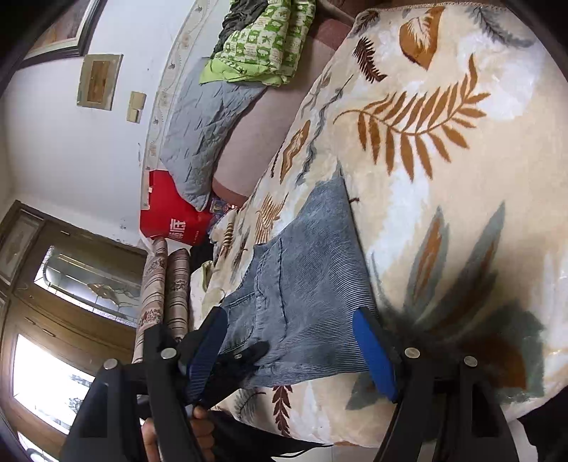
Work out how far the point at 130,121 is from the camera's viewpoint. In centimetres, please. 75.0 cm
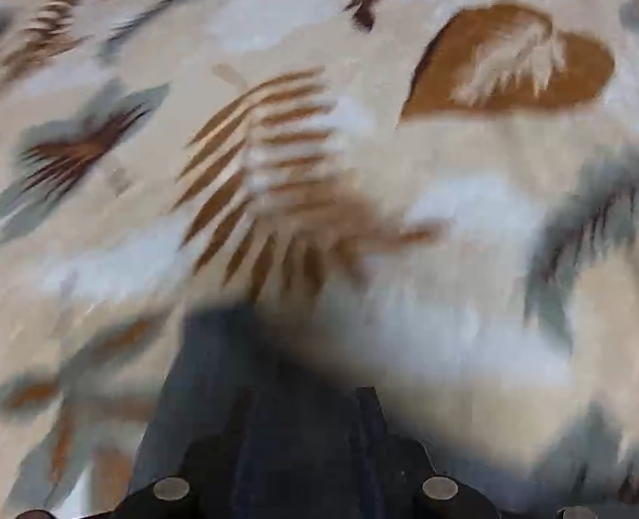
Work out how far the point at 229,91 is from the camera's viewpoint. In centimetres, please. 30.0 cm
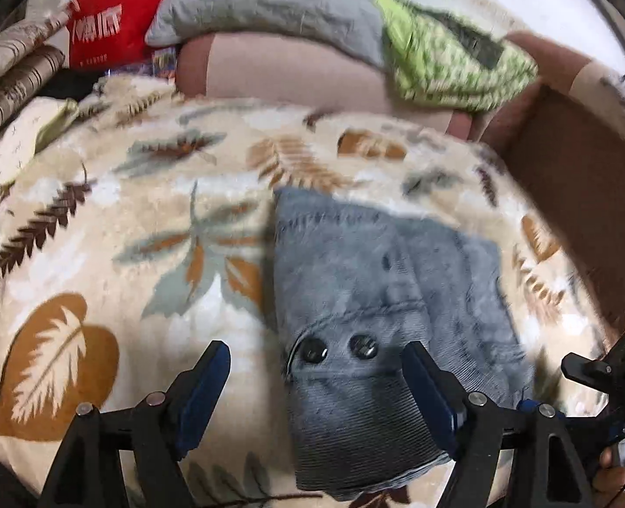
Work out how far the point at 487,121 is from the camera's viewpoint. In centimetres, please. 59.4 cm
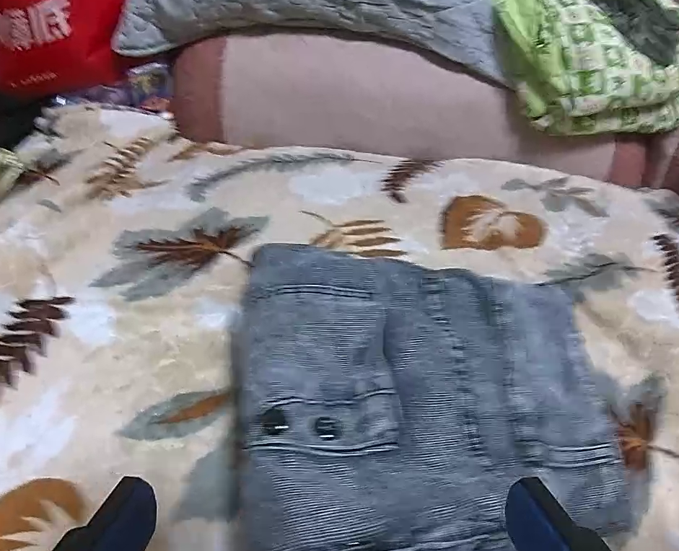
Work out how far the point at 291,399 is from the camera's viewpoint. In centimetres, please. 20.6 cm
